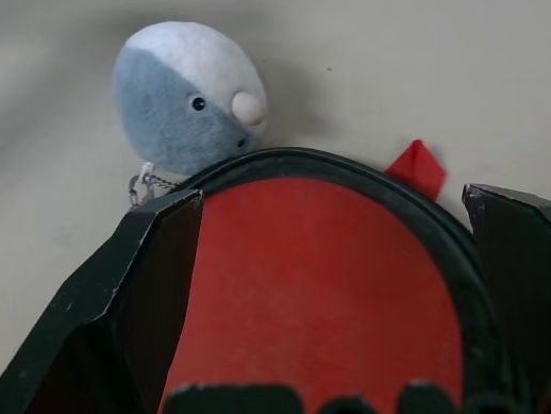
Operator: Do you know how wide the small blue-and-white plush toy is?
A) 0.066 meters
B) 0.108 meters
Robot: A) 0.066 meters
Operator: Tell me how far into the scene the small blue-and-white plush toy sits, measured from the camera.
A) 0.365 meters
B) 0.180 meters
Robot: B) 0.180 meters
